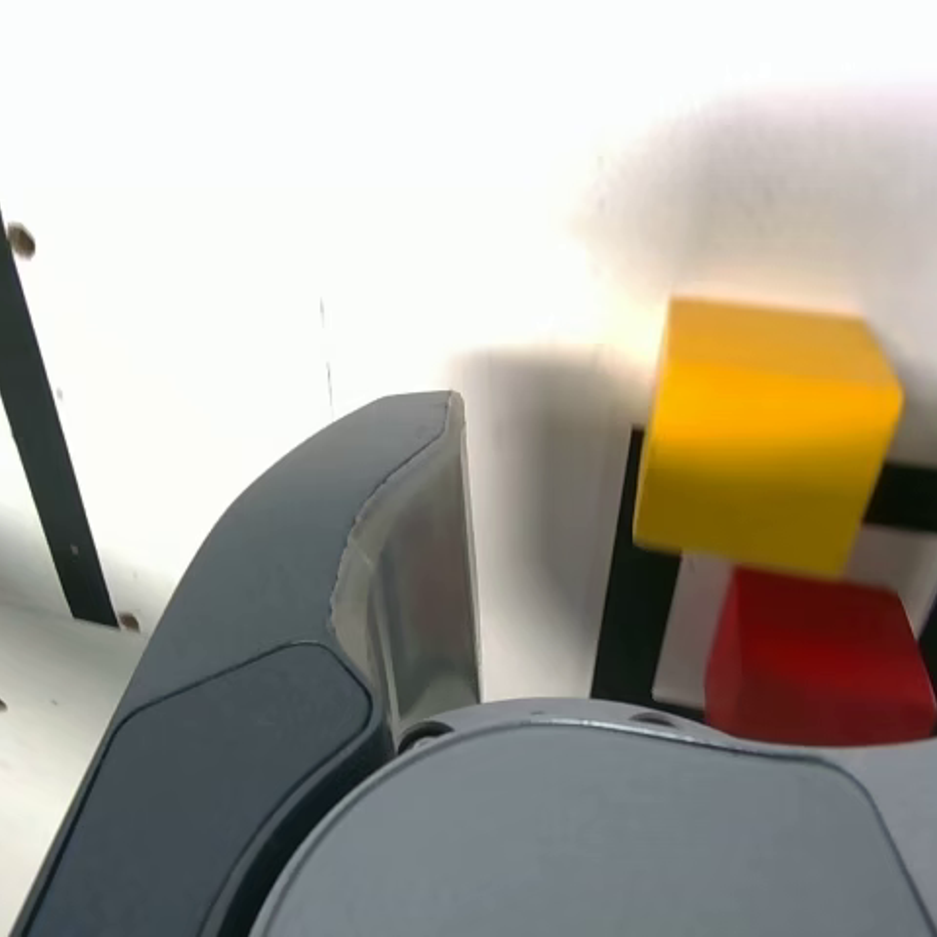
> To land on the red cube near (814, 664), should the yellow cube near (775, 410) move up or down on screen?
Down.
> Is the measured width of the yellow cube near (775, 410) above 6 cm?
No.
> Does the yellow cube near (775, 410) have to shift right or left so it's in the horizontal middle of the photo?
Left.
